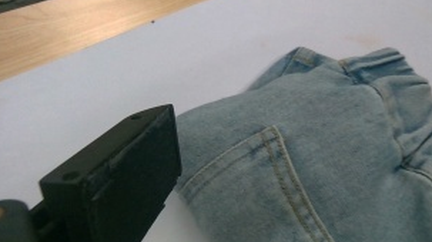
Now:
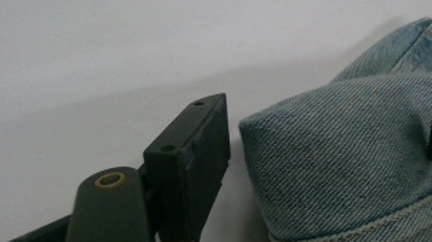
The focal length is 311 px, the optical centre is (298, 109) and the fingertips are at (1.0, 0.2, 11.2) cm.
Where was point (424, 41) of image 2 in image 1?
[294, 63]
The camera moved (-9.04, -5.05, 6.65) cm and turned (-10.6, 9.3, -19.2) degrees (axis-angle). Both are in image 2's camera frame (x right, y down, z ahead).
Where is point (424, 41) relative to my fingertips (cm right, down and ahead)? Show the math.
Match in image 1: (294, 63)
Lens distortion: small
Without the rotation = (294, 63) rotated by (10.6, -9.3, 19.2) degrees = (269, -5)
Parallax in x = 269 - 424 = -155 px
Pixels from centre = 269 - 298 = -29 px
Depth = (focal length * move right - pixels from centre * move ahead) / parallax = (311 * (-9.04) - (-29) * 6.65) / (-155) = (-2811.44 - (-192.85)) / (-155) = -2618.59 / (-155) = 16.9 cm
Right of the camera = (x - centre x) * depth / focal length = (424 - 298) * 16.9 / 311 = 6.8 cm
Down from the camera = (y - centre y) * depth / focal length = (41 - 109) * 16.9 / 311 = -3.7 cm
Offset = (right, down, depth) - fingertips = (6.8, -3.7, 16.9) - (1.0, 0.2, 11.2) = (5.8, -3.9, 5.7) cm
Would the fingertips close on that exact spot? no
